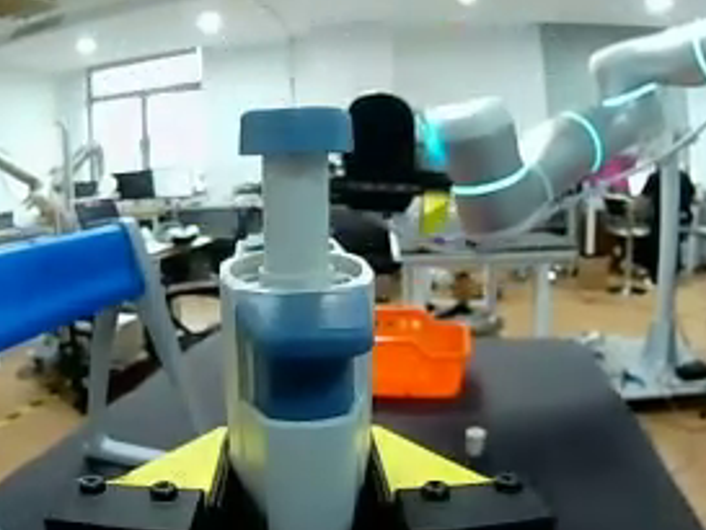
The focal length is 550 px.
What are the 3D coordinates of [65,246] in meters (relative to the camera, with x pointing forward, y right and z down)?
(0.397, -0.228, -0.012)

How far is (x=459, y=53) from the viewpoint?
205.67 inches

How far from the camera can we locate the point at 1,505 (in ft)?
1.40

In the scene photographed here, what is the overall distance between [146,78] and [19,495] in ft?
19.26

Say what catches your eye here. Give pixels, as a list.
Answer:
- pipette (301,461)

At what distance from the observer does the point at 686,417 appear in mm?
2050

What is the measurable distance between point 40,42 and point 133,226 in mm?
5134

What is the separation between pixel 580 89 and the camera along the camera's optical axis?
5.13 meters

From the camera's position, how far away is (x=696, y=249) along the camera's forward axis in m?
4.85

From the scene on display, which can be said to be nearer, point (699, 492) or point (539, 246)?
point (699, 492)

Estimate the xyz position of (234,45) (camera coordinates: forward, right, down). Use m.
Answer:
(5.452, -1.245, -2.351)

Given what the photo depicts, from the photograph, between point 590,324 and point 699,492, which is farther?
point 590,324

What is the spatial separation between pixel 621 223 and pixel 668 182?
2.03 m

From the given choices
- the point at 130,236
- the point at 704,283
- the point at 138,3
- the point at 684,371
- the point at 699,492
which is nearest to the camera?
the point at 130,236

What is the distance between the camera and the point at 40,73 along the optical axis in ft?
17.64

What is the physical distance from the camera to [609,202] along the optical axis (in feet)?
14.40

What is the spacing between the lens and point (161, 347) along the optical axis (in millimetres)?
508

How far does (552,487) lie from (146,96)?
5.99m
